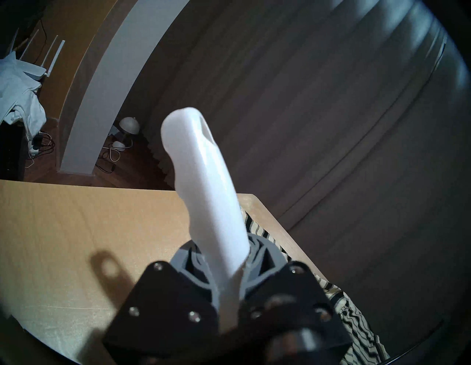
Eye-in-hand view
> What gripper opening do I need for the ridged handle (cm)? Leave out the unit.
2.8
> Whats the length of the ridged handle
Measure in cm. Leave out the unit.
9.1
